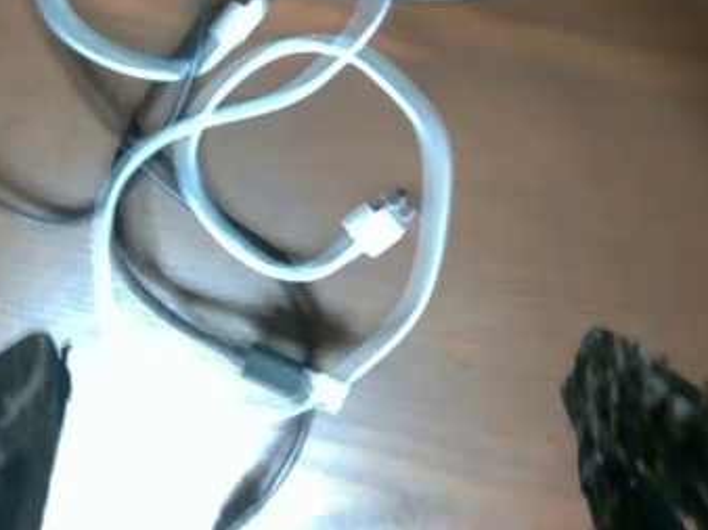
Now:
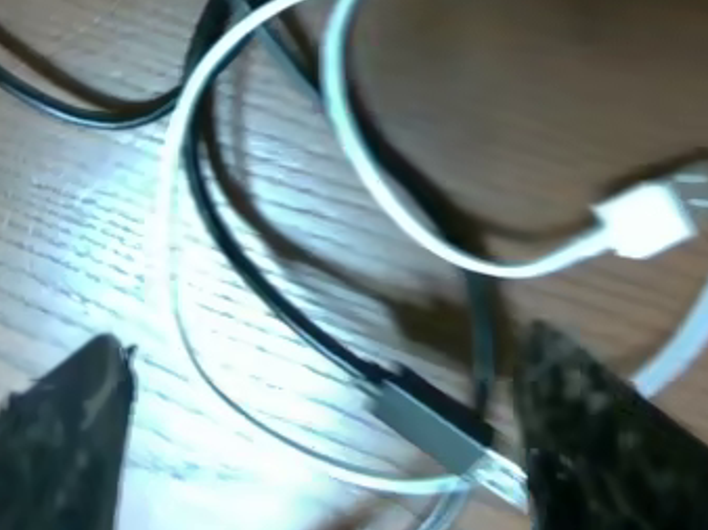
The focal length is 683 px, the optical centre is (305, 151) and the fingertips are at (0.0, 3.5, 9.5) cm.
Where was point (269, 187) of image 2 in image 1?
[171, 259]
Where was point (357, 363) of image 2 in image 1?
[231, 348]
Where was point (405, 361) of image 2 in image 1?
[259, 343]
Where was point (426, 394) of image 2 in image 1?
[271, 356]
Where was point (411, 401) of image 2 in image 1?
[264, 364]
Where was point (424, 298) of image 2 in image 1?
[268, 309]
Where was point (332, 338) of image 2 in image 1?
[214, 336]
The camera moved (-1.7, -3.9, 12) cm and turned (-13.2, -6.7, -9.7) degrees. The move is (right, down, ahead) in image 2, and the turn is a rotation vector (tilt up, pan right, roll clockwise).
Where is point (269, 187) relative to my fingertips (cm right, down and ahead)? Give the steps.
Same point in image 1: (171, 259)
Lens distortion: small
Corrected for the turn = (171, 259) rotated by (13.2, 6.7, 9.7) degrees = (250, 84)
Shift in y = 84 - 187 = -103 px
Pixels from centre = 84 - 151 = -67 px
Depth = (focal length * move down - pixels from centre * move ahead) / shift = (683 * (-3.9) - (-67) * 12) / (-103) = (-2663.7 - (-804)) / (-103) = -1859.7 / (-103) = 18.1 cm
Right of the camera = (x - centre x) * depth / focal length = (269 - 305) * 18.1 / 683 = -1.0 cm
Down from the camera = (y - centre y) * depth / focal length = (187 - 151) * 18.1 / 683 = 1.0 cm
From the fingertips = (right, down, depth) - fingertips = (-1.0, 1.0, 18.1) - (0.0, 3.5, 9.5) = (-1.0, -2.5, 8.6) cm
Between the fingers? no
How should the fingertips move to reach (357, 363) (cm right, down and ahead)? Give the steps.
Same point in image 1: (231, 348)
Lens distortion: small
Corrected for the turn = (231, 348) rotated by (13.2, 6.7, 9.7) degrees = (295, 177)
Shift in y = 177 - 363 = -186 px
Pixels from centre = 177 - 151 = 26 px
Depth = (focal length * move down - pixels from centre * move ahead) / shift = (683 * (-3.9) - 26 * 12) / (-186) = (-2663.7 - 312) / (-186) = -2975.7 / (-186) = 16.0 cm
Right of the camera = (x - centre x) * depth / focal length = (357 - 305) * 16.0 / 683 = 1.2 cm
Down from the camera = (y - centre y) * depth / focal length = (363 - 151) * 16.0 / 683 = 5.0 cm
From the fingertips = (right, down, depth) - fingertips = (1.2, 5.0, 16.0) - (0.0, 3.5, 9.5) = (1.2, 1.5, 6.5) cm
Between the fingers? no
